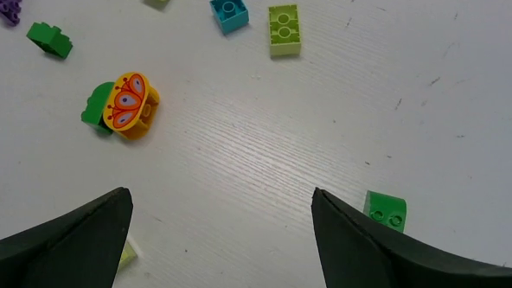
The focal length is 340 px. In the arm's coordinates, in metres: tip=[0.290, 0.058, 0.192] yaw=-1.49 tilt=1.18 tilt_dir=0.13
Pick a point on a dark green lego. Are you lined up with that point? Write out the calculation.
Dark green lego: at (386, 209)
Going straight down, the gripper lands at: (248, 230)
Gap right in the picture ≈ 0.122 m
Gap up in the picture ≈ 0.015 m
Picture right, in the arm's axes = (cos(yaw), sin(yaw)) = (cos(-1.49), sin(-1.49)) = (0.081, -0.997)
Picture up, in the arm's axes = (-sin(yaw), cos(yaw)) = (0.997, 0.081)
Move = gap right × picture right + gap up × picture up = 0.122 × (0.081, -0.997) + 0.015 × (0.997, 0.081) = (0.025, -0.120) m
Target = tip + move = (0.290, 0.058) + (0.025, -0.120) = (0.315, -0.062) m
Length of the move = √(0.025² + (-0.120)²) = 0.123 m
Lined up (within 0.02 m)? 0.123 ≥ 0.02, so no
